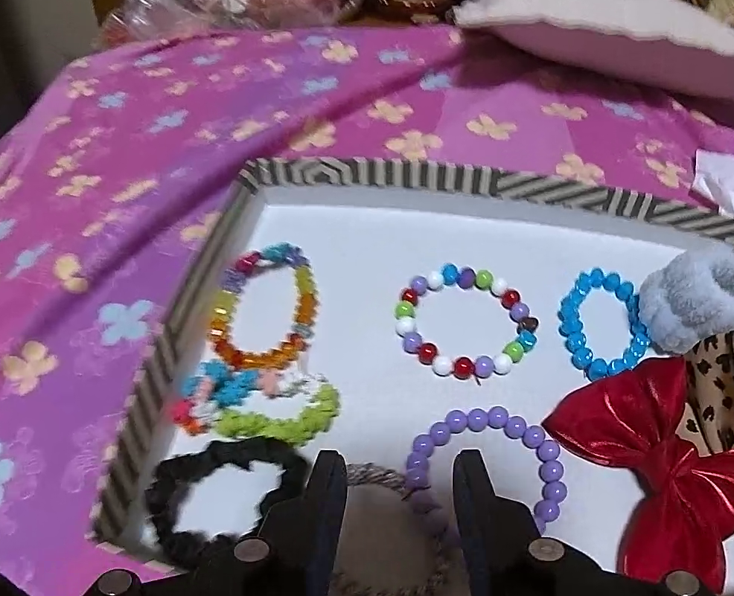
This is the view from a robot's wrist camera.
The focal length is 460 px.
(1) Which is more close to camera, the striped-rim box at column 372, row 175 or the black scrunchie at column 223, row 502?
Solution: The black scrunchie
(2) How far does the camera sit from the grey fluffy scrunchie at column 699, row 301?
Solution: 169 mm
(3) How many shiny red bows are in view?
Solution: There is one shiny red bow.
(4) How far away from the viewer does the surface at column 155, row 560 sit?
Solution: 141 mm
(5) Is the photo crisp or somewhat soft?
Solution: Somewhat soft and blurry
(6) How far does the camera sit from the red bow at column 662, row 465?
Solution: 150 mm
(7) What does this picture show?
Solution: A gripper reaches over a shallow white box of colourful bracelets and hair accessories, set on a pink and purple flowered cloth.
